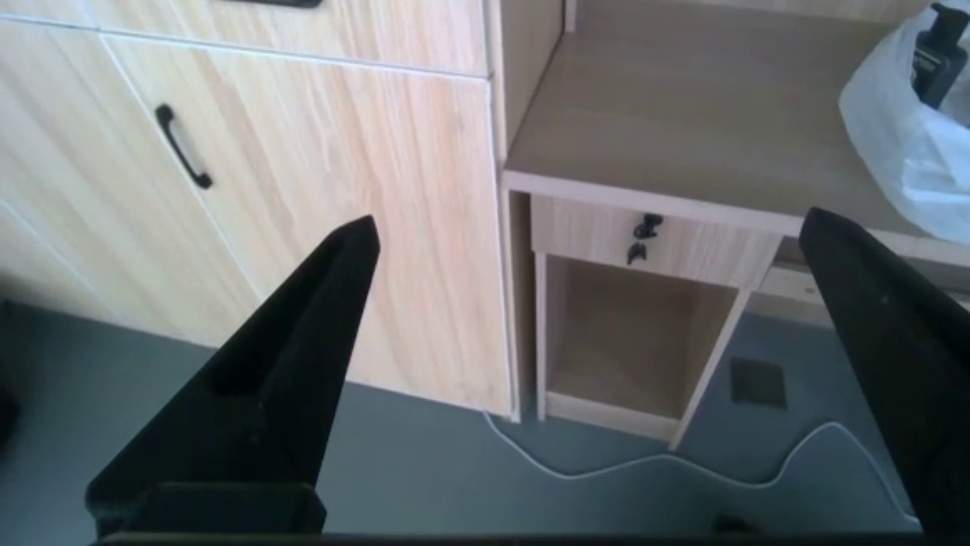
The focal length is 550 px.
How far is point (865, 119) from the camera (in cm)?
58.0
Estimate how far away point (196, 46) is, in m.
0.556
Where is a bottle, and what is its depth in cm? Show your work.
Position in the image: (940, 57)
Edge pixels: (915, 49), (964, 65)
Size in pixels = √((964 - 915)² + (65 - 49)²) = 52 px
True size ≈ 5.2 cm
Depth = focal length × true size / size in pixels = 550 × 5.2 / 52 = 55.0 cm
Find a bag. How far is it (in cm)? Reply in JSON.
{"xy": [969, 161], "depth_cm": 48.2}
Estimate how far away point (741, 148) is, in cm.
62.0
